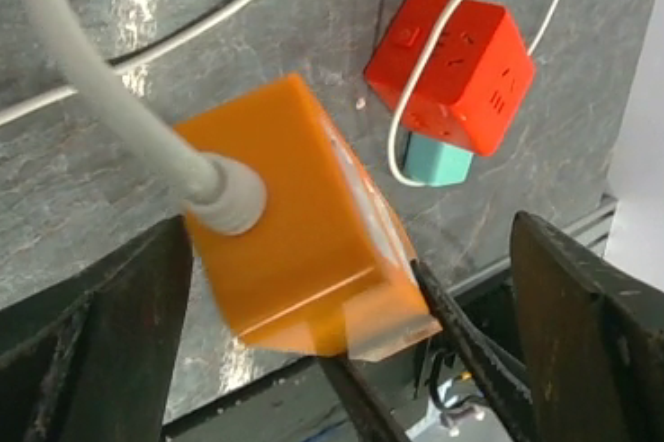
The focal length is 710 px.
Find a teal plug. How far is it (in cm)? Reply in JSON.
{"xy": [439, 164], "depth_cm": 41.0}
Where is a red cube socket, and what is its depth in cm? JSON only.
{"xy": [479, 74], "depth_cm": 34.1}
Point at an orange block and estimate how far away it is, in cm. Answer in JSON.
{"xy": [319, 281], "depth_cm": 12.9}
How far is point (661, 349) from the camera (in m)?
0.079
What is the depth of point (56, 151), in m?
0.245
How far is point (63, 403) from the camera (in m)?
0.084
